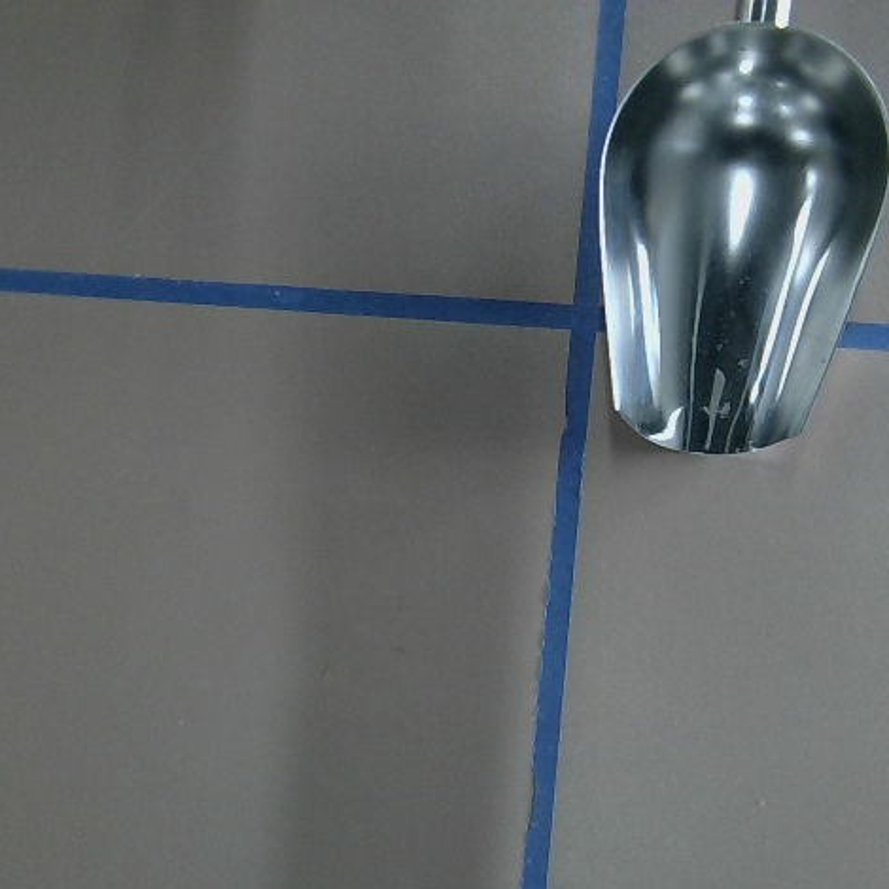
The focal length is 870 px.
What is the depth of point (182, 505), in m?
0.36
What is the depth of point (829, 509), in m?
0.34
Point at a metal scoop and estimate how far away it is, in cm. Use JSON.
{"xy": [748, 235], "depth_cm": 30.7}
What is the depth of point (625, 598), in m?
0.34
